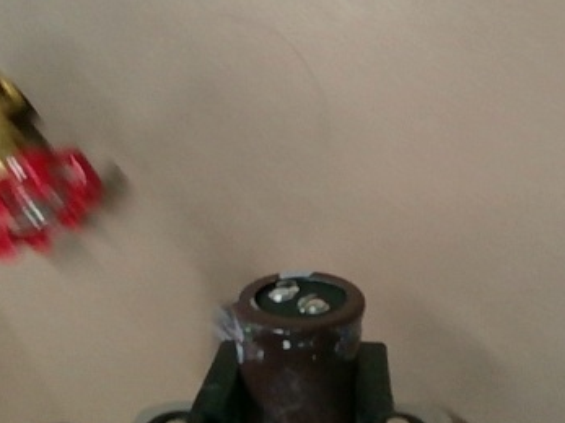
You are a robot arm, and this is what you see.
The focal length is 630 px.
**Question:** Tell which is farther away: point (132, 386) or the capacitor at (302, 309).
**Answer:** point (132, 386)

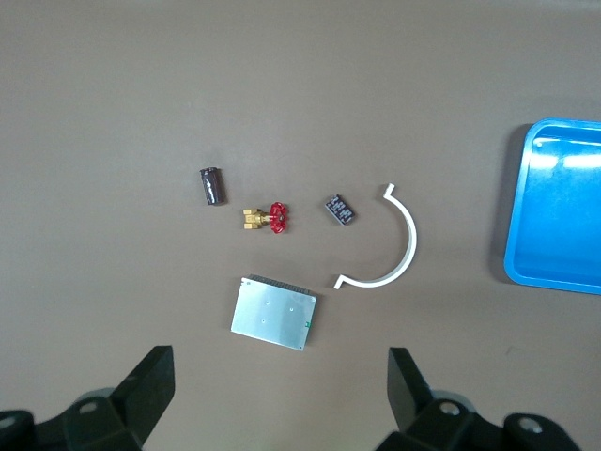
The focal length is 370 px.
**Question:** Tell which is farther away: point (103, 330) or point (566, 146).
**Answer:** point (103, 330)

